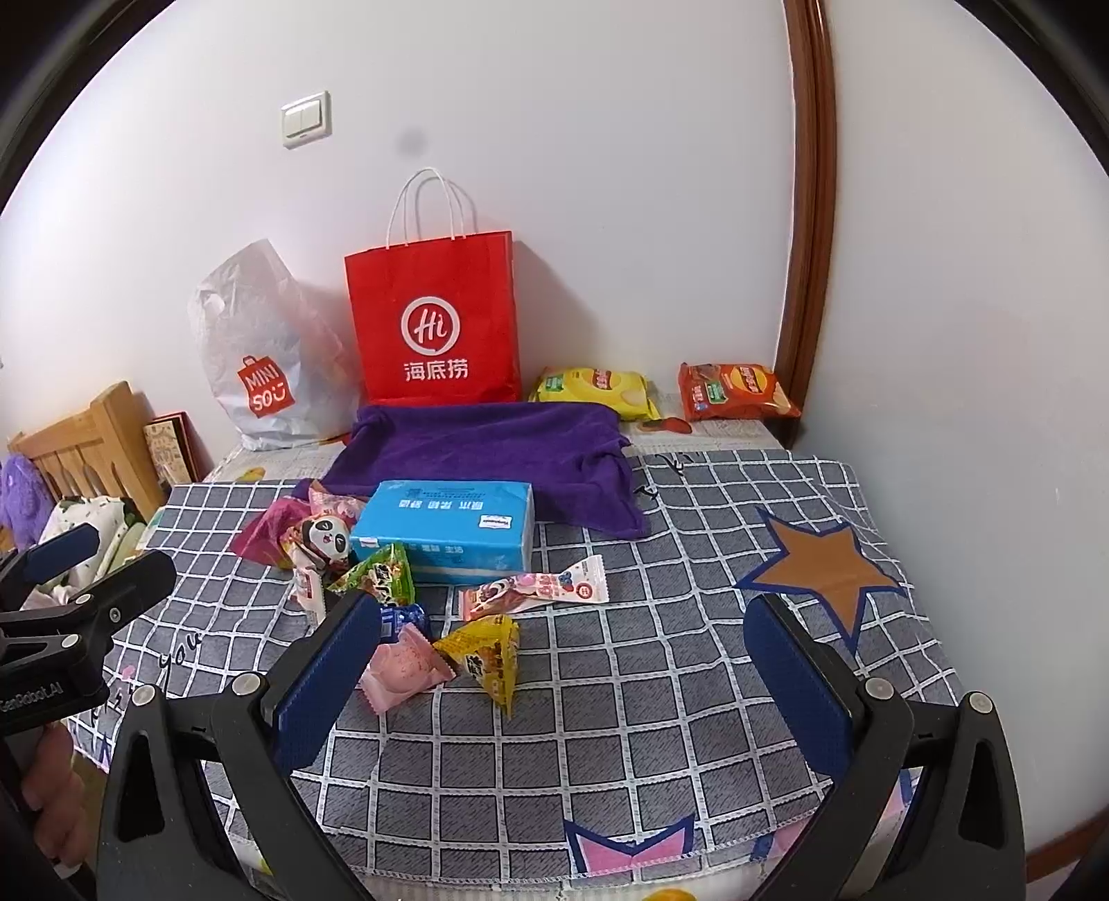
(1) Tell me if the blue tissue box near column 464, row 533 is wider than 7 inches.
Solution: no
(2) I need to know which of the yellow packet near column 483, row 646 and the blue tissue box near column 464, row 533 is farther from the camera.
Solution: the blue tissue box
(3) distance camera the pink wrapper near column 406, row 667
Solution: 10.2 inches
